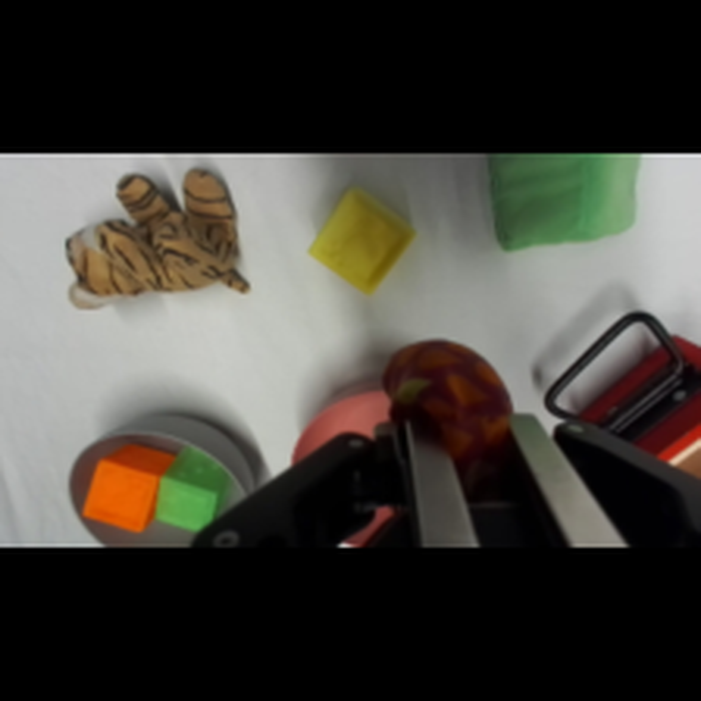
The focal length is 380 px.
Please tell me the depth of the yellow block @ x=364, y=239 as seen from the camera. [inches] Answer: Depth: 10.4 inches.
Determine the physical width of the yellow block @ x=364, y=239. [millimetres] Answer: Maybe 52 millimetres.
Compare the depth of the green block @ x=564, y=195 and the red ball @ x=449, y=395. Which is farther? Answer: The green block, by depth.
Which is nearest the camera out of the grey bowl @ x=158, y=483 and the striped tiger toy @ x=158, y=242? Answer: The striped tiger toy is in front.
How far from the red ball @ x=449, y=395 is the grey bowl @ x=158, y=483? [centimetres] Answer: Looks like 33.5 centimetres.
